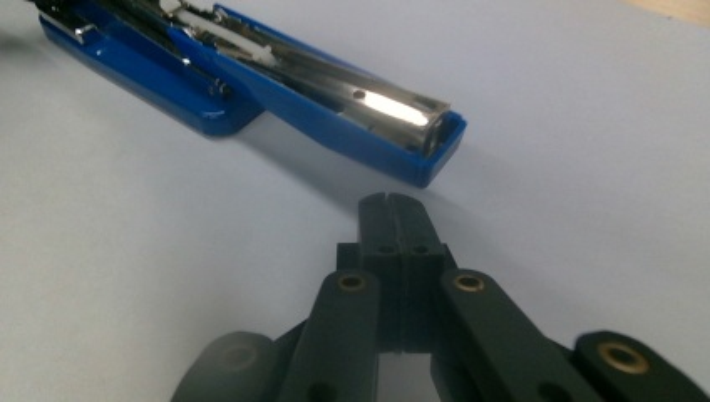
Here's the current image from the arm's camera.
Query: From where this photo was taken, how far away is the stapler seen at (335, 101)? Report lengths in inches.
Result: 4.4 in
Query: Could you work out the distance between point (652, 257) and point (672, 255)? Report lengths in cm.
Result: 0.7 cm
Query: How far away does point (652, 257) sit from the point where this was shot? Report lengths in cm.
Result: 12.3 cm
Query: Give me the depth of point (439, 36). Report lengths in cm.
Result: 19.2 cm
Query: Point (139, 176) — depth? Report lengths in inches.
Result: 5.4 in
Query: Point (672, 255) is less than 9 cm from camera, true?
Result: no
